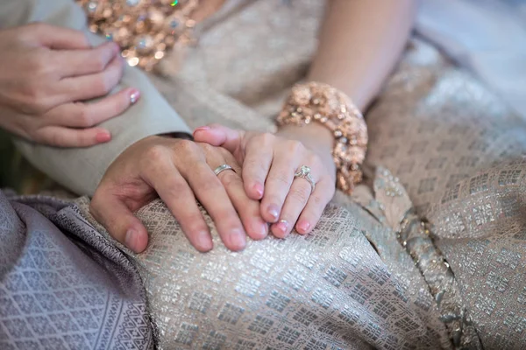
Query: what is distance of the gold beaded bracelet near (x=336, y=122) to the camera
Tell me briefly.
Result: Close to 57.6 cm.
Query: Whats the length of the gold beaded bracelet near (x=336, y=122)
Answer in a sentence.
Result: It's 7.5 cm long.
